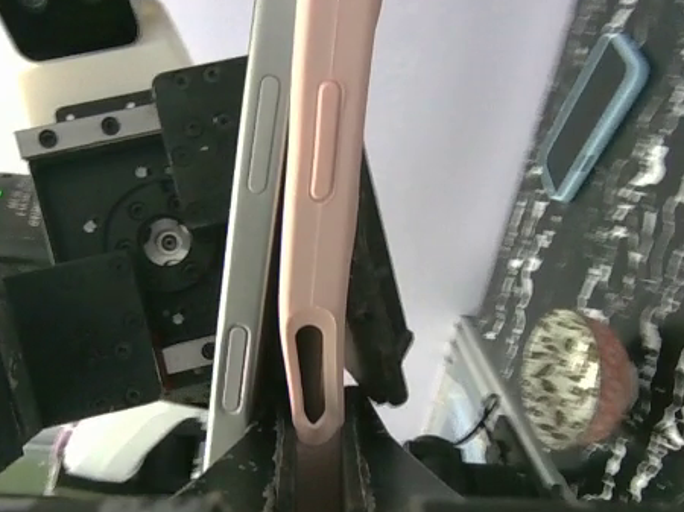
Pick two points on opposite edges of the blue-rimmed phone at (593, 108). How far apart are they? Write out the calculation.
Real span ≈ 16.1 cm
Edge pixels: (546, 187), (633, 42)
Span in the image = √((633 - 546)² + (187 - 42)²) = 169 px
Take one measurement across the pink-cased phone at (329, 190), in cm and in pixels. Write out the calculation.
Real span ≈ 1.2 cm
Edge pixels: (286, 186), (358, 193)
Span in the image = √((358 - 286)² + (193 - 186)²) = 72 px
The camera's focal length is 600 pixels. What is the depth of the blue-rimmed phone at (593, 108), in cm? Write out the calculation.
Distance from the camera = focal length × real span / span in the image = 600 × 16.1 / 169 = 57.2 cm
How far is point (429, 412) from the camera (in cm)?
96.7
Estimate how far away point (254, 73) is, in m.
0.111
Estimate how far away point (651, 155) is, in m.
0.487
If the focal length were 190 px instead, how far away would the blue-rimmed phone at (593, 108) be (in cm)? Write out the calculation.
Distance from the camera = focal length × real span / span in the image = 190 × 16.1 / 169 = 18.1 cm
